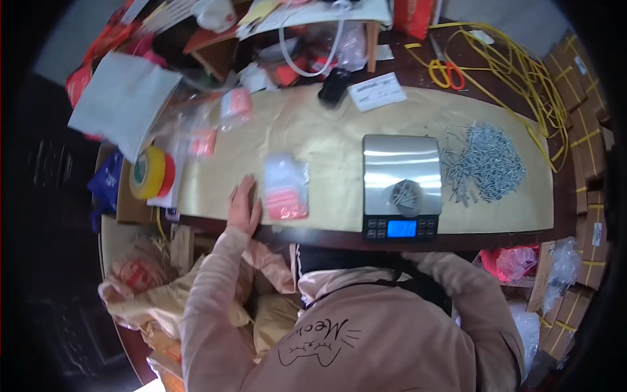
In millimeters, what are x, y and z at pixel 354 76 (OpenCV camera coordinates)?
(104, -309, 453)

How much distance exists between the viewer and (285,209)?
16.40 inches

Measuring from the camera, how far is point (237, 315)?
0.601 m

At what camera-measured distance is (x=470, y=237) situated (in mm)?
354

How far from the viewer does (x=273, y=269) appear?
596 mm

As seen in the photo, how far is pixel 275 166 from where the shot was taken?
1.454 ft

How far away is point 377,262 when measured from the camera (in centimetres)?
45.1

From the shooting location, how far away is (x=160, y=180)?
0.396 meters

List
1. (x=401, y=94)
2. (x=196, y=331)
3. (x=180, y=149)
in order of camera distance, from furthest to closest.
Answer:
(x=180, y=149) → (x=401, y=94) → (x=196, y=331)

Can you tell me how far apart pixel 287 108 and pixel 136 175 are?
46.2 cm

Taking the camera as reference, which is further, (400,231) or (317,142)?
(317,142)

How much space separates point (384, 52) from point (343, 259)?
1.873ft

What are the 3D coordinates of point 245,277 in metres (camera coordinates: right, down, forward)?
(-0.316, 0.381, 0.832)

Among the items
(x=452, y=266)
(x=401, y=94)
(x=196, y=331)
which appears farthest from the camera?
(x=401, y=94)

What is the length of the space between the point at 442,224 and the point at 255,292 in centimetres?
87.8

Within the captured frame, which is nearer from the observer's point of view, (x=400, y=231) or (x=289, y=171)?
(x=400, y=231)

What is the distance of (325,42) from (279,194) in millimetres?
444

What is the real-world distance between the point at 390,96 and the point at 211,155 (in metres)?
0.487

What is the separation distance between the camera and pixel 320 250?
1.692 ft

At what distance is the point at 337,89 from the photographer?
43.4 centimetres

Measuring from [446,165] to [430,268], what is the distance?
0.234 m

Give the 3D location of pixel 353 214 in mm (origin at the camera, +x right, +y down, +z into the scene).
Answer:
(82, 41, 417)

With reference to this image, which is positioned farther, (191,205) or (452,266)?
(191,205)
